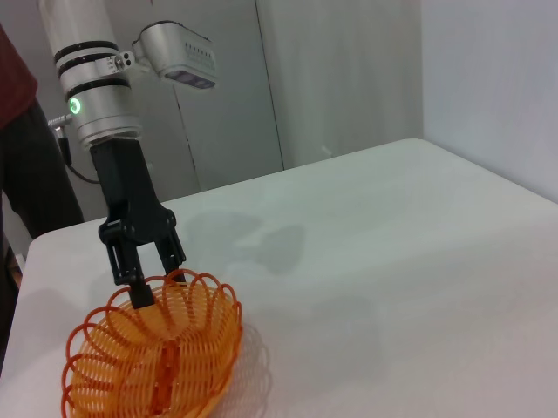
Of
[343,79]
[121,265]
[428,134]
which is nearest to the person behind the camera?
[121,265]

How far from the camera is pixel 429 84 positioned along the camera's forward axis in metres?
0.795

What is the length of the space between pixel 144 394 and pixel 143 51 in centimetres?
26.6

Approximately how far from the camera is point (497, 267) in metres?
0.529

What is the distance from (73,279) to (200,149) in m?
1.276

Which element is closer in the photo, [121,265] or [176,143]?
[121,265]

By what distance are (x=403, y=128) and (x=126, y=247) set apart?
2.768ft

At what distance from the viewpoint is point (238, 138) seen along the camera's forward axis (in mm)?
1864

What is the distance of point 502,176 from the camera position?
27.66 inches

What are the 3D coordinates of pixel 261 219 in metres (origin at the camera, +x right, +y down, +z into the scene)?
(-0.029, 0.012, 0.677)

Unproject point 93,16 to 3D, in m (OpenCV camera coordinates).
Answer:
(-0.148, -0.151, 0.413)

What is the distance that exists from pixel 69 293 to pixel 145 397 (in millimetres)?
223

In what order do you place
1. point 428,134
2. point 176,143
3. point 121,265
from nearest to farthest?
1. point 121,265
2. point 428,134
3. point 176,143

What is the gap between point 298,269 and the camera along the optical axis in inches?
22.33

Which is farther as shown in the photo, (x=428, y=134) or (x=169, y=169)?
(x=169, y=169)

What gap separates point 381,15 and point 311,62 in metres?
0.387

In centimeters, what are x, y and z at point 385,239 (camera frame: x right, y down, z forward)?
(11.4, 3.3, 59.9)

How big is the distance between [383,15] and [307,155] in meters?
0.688

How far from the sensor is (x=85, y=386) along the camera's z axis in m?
0.412

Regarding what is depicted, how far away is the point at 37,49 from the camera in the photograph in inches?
62.23

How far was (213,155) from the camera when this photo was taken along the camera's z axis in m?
1.867

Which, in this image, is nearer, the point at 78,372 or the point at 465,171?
the point at 78,372

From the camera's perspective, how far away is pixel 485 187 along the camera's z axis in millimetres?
682
